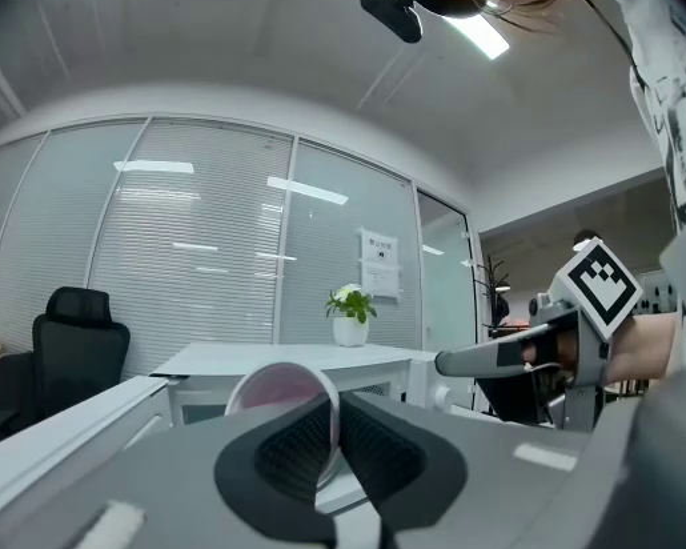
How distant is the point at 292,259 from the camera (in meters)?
1.156

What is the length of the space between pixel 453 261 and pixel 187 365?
2.338 metres

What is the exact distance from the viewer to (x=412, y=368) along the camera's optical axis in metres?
0.299

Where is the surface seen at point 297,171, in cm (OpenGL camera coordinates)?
(-30.5, 71.8, -130.6)

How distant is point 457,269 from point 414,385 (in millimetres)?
2123

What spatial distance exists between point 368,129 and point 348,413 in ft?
7.352

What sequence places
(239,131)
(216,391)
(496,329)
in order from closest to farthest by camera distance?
(216,391) < (239,131) < (496,329)

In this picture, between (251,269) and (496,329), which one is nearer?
(251,269)

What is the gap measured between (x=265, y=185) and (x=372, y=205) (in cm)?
79.5

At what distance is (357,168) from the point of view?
1566mm

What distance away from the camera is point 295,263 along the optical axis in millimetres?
1158

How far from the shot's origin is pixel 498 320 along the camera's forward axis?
178.1cm

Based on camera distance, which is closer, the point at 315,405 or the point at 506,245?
the point at 315,405

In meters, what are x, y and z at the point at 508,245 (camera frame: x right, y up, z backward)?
(2.147, 0.417, -2.224)

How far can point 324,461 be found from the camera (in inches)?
3.13

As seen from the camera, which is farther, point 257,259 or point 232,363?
point 257,259

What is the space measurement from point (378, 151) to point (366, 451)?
2.096 metres

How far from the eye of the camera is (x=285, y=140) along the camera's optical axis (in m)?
1.325

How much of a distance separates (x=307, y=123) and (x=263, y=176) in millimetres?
688

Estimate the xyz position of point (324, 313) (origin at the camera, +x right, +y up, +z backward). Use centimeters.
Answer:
(-11.1, -23.4, -117.6)

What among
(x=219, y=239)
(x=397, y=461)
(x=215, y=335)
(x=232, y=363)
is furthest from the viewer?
(x=219, y=239)

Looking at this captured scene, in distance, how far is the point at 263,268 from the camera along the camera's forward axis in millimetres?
1068

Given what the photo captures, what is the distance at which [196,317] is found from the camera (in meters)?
0.854
